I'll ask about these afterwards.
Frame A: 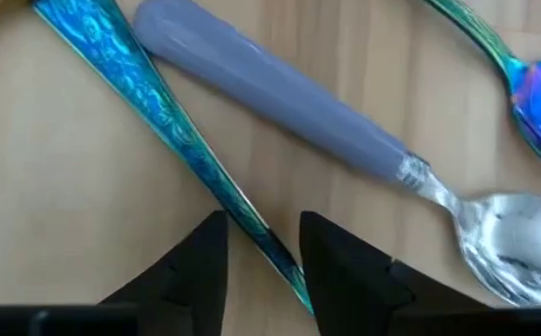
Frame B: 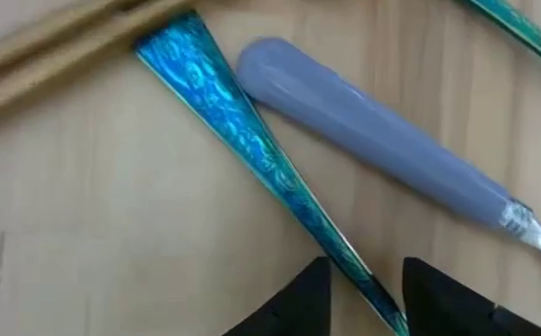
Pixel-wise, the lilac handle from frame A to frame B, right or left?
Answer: Right.
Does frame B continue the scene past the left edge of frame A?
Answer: Yes.
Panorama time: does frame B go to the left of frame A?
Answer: Yes.
